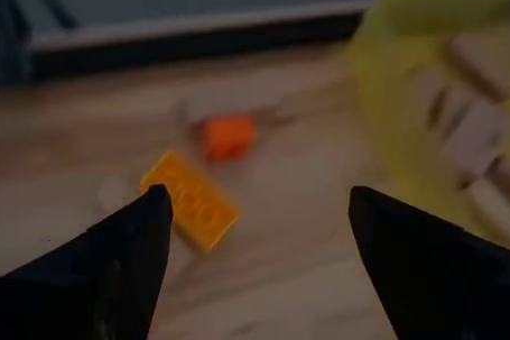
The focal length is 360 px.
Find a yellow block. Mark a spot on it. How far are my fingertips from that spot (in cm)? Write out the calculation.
Where the fingertips would meet: pixel (266, 204), depth ≈ 11.0 cm
Yellow block: pixel (188, 200), depth ≈ 24.1 cm
Forward = object depth − fingertip depth = 24.1 − 11.0 = 13.1 cm
Right of the fingertips ≈ -3.9 cm
Down from the fingertips ≈ 2.0 cm
Total distance = √(forward² + right² + down²) = √(13.1² + (-3.9)² + 2.0²) = 13.8 cm
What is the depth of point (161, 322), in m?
0.23
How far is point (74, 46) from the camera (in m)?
0.26
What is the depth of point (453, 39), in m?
0.35
